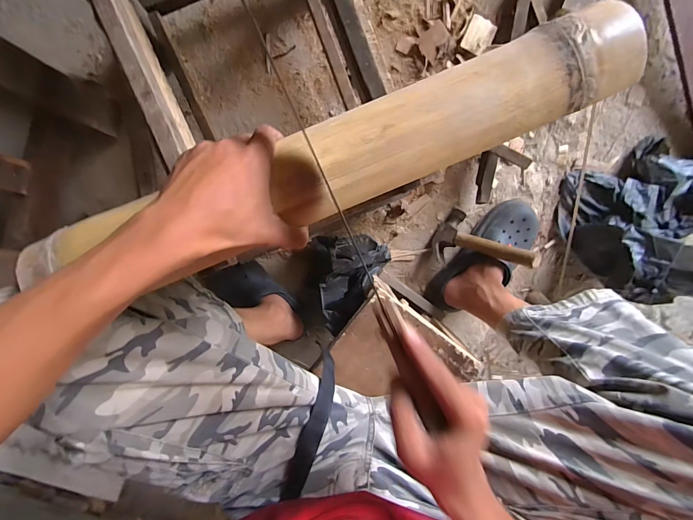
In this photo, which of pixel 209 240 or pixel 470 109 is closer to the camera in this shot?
pixel 209 240

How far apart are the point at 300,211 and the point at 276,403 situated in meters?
0.244

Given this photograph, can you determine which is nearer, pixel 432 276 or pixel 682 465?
pixel 682 465

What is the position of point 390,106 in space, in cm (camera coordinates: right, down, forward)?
(3.9, -13.6, 30.3)

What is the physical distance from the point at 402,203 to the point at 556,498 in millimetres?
532

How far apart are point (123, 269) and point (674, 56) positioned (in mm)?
1061

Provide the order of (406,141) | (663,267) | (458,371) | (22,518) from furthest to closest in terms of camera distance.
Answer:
(22,518) → (663,267) → (458,371) → (406,141)

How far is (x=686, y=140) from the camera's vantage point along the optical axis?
772 mm

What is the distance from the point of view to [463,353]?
569 millimetres

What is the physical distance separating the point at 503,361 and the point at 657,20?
2.633 feet

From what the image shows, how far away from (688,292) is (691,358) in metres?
0.331

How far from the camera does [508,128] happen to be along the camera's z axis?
12.11 inches

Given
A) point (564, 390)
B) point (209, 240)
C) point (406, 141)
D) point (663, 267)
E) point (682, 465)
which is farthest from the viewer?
point (663, 267)

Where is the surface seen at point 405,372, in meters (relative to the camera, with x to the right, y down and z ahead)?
(0.046, 0.089, 0.270)

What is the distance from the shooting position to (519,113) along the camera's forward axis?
0.995 feet

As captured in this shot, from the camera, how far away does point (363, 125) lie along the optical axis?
0.982 ft

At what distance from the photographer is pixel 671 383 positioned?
384 mm

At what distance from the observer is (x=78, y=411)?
0.322 meters

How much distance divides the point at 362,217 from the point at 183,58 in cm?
48.1

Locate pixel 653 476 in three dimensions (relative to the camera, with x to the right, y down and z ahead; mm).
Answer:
(312, 219, 347)

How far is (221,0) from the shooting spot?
687mm

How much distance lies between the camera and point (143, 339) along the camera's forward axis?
350mm
